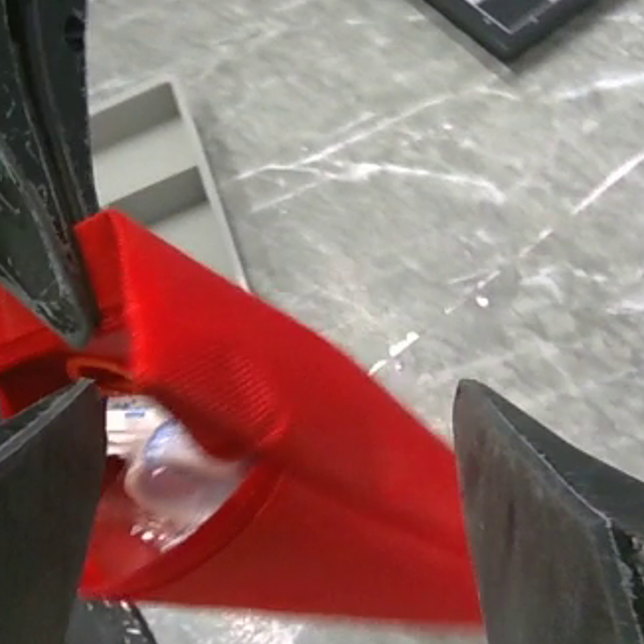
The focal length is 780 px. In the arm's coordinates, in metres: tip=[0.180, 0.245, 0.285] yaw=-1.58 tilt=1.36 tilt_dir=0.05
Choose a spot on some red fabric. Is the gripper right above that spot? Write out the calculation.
Red fabric: pixel (340, 526)
Going straight down, the gripper lands at: (276, 400)
Gap right in the image ≈ 0.008 m
Gap up in the image ≈ -0.021 m
Image right, in the arm's axes = (cos(yaw), sin(yaw)) = (cos(-1.58), sin(-1.58)) = (-0.009, -1.000)
Image up, in the arm's axes = (-sin(yaw), cos(yaw)) = (1.000, -0.009)
Move = gap right × image right + gap up × image up = 0.008 × (-0.009, -1.000) + (-0.021) × (1.000, -0.009) = (-0.021, -0.008) m
Target = tip + move = (0.180, 0.245) + (-0.021, -0.008) = (0.159, 0.237) m
Distance to move = √((-0.021)² + (-0.008)²) = 0.022 m
Lined up (within 0.02 m)? 0.022 ≥ 0.02, so no
